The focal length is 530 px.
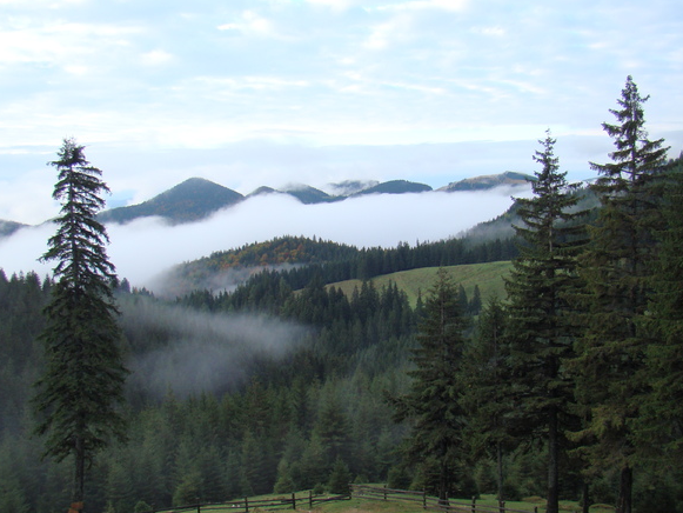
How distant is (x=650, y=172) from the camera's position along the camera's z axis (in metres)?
24.7

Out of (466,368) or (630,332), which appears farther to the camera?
(466,368)

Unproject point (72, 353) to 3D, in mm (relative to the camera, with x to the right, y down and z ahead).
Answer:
(-13689, 4949, 26933)

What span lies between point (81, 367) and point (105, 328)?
2197mm

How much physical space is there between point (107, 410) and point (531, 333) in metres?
22.3

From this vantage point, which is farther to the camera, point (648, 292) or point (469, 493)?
point (469, 493)

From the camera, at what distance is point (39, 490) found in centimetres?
7481

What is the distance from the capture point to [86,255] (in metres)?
27.4

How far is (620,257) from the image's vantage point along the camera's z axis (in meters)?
23.9

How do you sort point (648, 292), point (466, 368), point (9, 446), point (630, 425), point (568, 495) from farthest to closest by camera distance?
point (9, 446) → point (568, 495) → point (466, 368) → point (648, 292) → point (630, 425)

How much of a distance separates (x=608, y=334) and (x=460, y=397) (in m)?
12.0

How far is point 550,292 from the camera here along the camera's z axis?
89.3 feet

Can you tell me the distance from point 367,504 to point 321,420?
4058 cm

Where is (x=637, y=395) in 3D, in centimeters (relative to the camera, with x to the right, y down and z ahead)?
(1234, 581, 2206)

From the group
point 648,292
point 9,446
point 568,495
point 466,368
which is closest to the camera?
point 648,292

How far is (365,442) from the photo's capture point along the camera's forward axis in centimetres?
7792

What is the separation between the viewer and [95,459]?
73.7m

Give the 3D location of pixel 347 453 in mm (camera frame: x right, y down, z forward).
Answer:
(854, 28200, 75322)

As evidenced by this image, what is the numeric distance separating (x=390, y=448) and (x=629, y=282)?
194 ft

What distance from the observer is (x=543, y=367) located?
91.4ft

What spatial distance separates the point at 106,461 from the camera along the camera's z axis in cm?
7166

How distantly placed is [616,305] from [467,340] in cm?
1136

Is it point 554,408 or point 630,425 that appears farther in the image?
point 554,408
